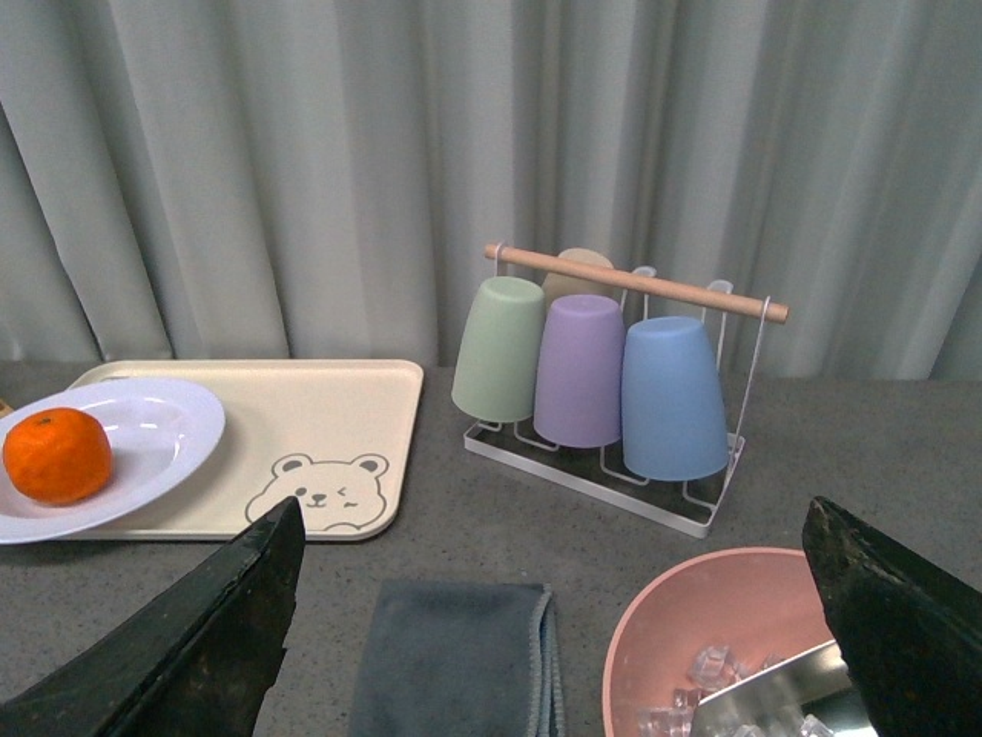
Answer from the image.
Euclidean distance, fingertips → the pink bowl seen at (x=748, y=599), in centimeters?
Right now, the pink bowl seen at (x=748, y=599) is 29 centimeters from the gripper tips.
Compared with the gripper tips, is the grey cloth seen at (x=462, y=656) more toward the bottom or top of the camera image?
The grey cloth seen at (x=462, y=656) is closer to the bottom edge than the gripper tips.
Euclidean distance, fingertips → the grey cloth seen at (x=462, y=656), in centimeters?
Right now, the grey cloth seen at (x=462, y=656) is 32 centimeters from the gripper tips.
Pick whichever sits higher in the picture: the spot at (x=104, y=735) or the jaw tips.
The jaw tips are higher in the picture.
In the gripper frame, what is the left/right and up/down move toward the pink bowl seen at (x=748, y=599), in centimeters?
To line the gripper up with the pink bowl seen at (x=748, y=599) in its own frame, it should move 13 centimeters right and 21 centimeters down.
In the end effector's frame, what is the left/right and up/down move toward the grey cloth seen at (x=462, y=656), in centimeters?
To center the grey cloth seen at (x=462, y=656) on the tool axis, the gripper moves 3 centimeters left and 27 centimeters down.
